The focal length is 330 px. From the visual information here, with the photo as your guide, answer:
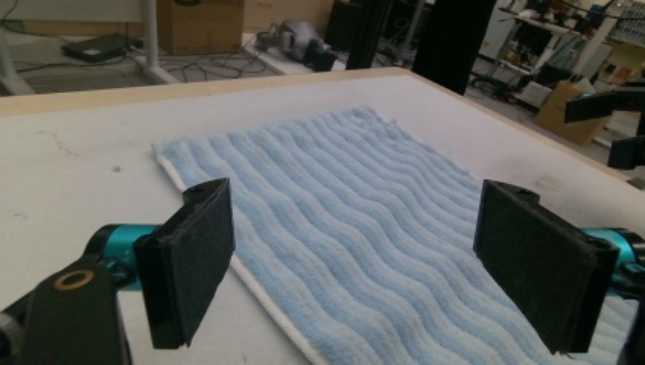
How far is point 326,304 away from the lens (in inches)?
7.12

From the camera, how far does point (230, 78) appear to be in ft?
6.481

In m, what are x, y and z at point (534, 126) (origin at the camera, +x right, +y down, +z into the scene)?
(1.748, -0.459, 2.706)

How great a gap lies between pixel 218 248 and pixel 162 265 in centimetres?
2.4

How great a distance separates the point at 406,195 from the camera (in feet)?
0.936

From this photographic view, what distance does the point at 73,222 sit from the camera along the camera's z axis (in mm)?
183

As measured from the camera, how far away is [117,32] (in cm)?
196.2

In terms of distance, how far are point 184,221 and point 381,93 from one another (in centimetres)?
45.5

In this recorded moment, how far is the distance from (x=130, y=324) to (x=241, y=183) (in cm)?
12.1

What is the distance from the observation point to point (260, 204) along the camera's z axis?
233mm

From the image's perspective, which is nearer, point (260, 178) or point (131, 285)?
point (131, 285)

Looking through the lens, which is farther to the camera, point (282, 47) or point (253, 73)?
point (282, 47)

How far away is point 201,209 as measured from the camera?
7.9cm

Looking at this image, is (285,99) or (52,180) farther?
(285,99)

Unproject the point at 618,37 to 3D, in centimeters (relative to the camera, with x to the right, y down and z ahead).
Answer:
(288.4, -142.0, 320.7)

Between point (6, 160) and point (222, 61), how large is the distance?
84.36 inches

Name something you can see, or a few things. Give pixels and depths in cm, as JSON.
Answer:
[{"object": "towel", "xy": [365, 212], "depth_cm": 25.4}]

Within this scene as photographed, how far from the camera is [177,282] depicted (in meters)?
0.066
